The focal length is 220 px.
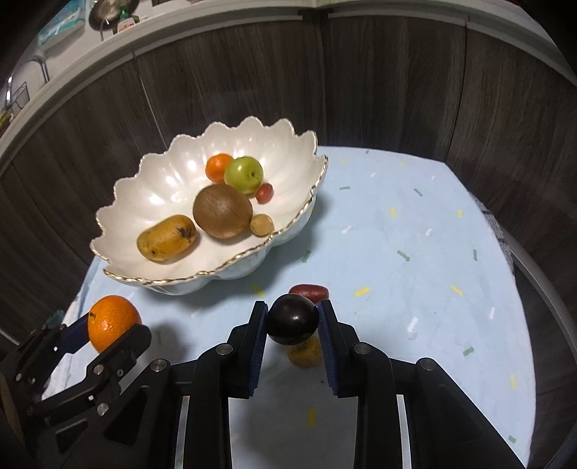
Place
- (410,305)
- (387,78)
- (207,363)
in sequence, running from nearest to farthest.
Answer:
1. (207,363)
2. (410,305)
3. (387,78)

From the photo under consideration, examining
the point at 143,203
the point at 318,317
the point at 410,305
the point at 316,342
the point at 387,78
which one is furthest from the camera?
the point at 387,78

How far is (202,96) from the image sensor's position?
37.7 centimetres

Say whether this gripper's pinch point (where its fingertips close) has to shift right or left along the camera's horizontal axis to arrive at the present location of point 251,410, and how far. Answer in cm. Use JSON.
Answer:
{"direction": "left", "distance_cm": 3.1}

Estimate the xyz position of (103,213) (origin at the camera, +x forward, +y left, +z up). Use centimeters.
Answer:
(20.3, 23.7, 4.4)

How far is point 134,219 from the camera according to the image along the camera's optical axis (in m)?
0.244

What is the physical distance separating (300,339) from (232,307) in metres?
0.098

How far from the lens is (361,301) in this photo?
180 mm

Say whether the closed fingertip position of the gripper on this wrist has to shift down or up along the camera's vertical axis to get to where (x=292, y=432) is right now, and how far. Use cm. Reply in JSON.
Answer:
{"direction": "down", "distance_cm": 9.6}

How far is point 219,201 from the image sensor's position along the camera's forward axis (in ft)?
0.654

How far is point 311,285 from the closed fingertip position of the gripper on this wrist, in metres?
0.055

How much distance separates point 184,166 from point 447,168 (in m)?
0.424

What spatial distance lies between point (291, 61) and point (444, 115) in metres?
0.376

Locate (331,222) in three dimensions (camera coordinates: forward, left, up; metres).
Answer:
(0.238, -0.044, 0.028)

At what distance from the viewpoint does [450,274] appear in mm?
179

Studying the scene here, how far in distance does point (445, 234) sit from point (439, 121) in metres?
0.241

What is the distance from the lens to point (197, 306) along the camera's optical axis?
0.633 ft

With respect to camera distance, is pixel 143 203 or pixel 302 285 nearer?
pixel 302 285

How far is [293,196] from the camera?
0.799 feet

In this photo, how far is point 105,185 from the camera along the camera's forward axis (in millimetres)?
373

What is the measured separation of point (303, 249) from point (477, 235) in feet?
0.699

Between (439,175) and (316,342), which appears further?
(439,175)

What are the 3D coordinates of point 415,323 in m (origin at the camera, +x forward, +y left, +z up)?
(0.159, -0.104, -0.063)

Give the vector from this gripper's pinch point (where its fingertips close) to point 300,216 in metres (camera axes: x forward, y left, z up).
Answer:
(0.028, -0.006, 0.059)

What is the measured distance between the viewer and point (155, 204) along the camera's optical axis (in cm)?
27.6

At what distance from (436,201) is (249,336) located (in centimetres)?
27.5

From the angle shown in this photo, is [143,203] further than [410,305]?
Yes
